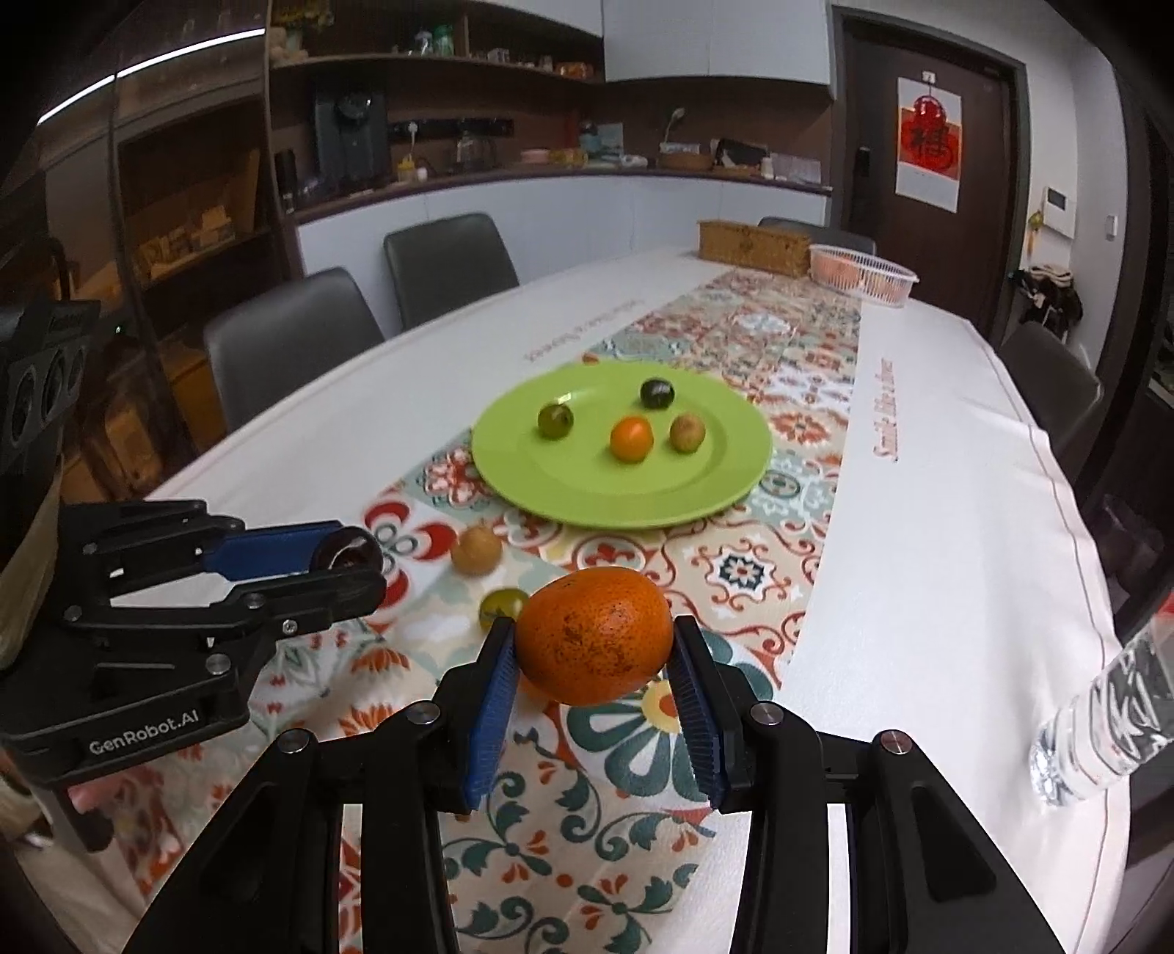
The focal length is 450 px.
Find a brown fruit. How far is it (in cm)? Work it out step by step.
Pixel: (475, 555)
Endpoints: (459, 535), (493, 569)
Apparent size = sqrt((493 - 459)^2 + (569 - 535)^2) = 48 px
Real size: about 2.6 cm
Distance = focal length * real size / apparent size = 450 * 2.6 / 48 = 24.4 cm
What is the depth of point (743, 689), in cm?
8.6
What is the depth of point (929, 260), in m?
1.52
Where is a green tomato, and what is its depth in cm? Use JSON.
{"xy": [556, 419], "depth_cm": 33.2}
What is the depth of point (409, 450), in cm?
35.5
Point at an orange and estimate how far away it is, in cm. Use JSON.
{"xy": [593, 634], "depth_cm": 10.1}
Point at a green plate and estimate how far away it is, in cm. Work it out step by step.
Pixel: (569, 481)
Endpoints: (472, 445), (771, 445)
Apparent size = 771 - 472 = 299 px
Real size: about 21.5 cm
Distance = focal length * real size / apparent size = 450 * 21.5 / 299 = 32.4 cm
